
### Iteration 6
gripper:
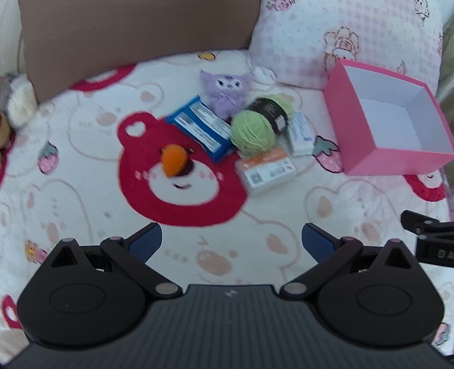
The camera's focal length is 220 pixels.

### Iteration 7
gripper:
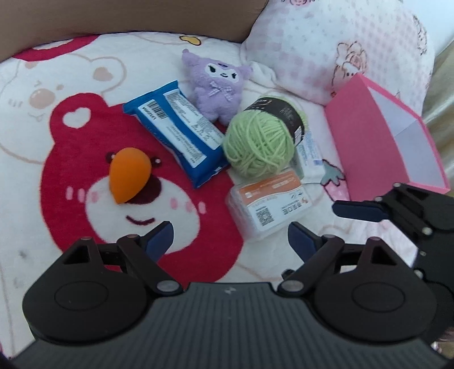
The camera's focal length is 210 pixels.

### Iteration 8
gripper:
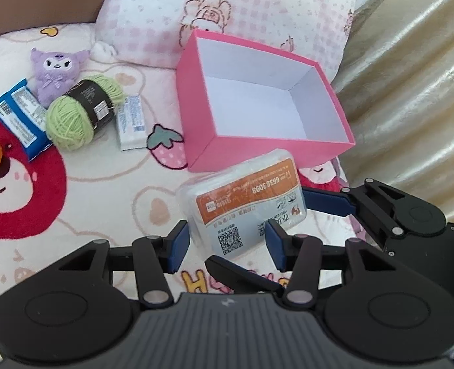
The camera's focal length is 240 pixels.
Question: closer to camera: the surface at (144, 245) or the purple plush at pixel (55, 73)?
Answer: surface at (144, 245)

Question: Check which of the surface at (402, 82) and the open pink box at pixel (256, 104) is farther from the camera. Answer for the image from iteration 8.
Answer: surface at (402, 82)

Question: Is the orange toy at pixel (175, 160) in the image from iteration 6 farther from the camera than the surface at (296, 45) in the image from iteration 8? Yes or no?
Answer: no

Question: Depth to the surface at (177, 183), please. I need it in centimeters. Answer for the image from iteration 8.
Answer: 35.2

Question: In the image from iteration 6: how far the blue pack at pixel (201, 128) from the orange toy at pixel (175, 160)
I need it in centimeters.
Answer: 7.5

